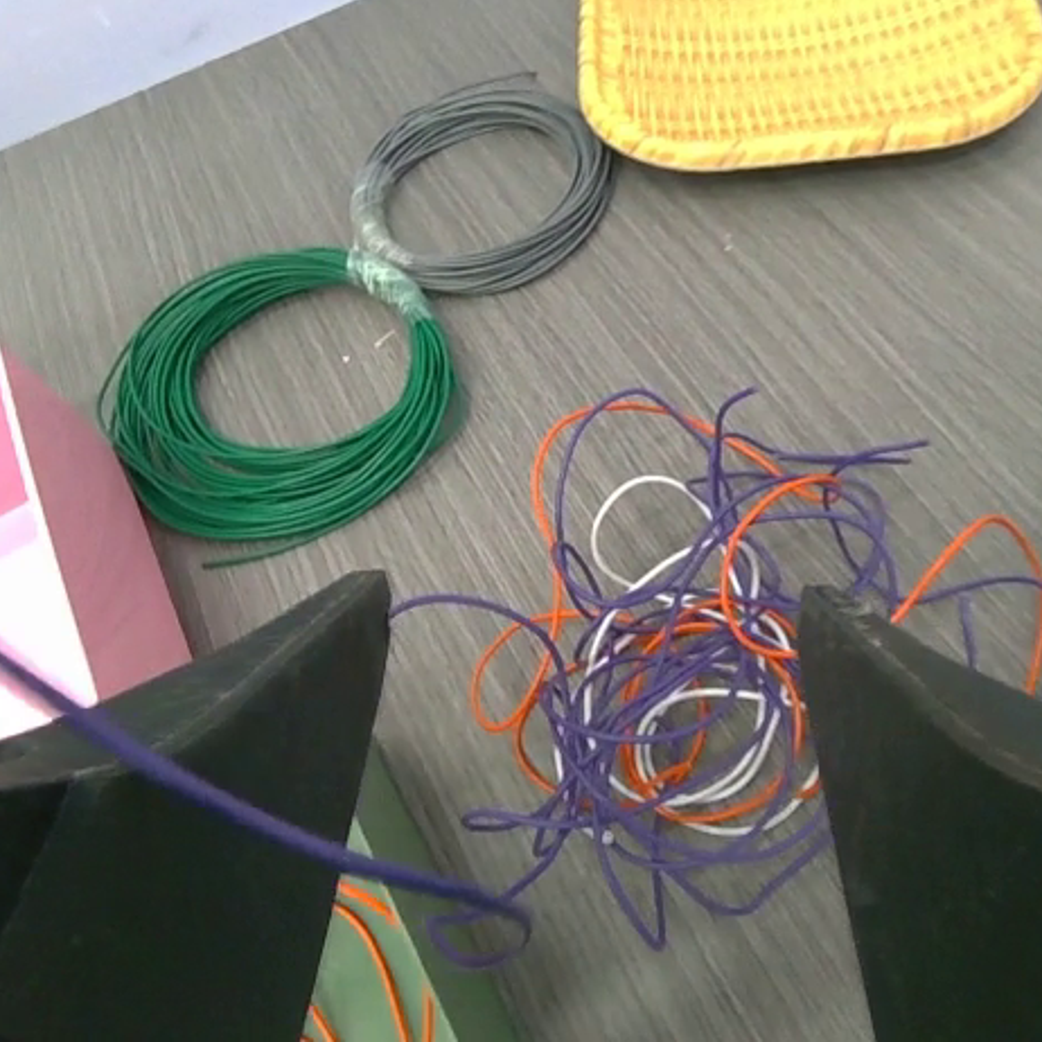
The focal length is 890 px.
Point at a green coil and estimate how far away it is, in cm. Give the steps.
Position in the image: (219, 488)
Endpoints: (128, 472), (433, 320)
Span in pixels = √((433 - 128)² + (472 - 320)²) = 341 px
Real span ≈ 12.7 cm
Depth = focal length × real span / span in pixels = 890 × 12.7 / 341 = 33.1 cm
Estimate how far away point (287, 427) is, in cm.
34.1
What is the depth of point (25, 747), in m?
0.077
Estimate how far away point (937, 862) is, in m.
0.088
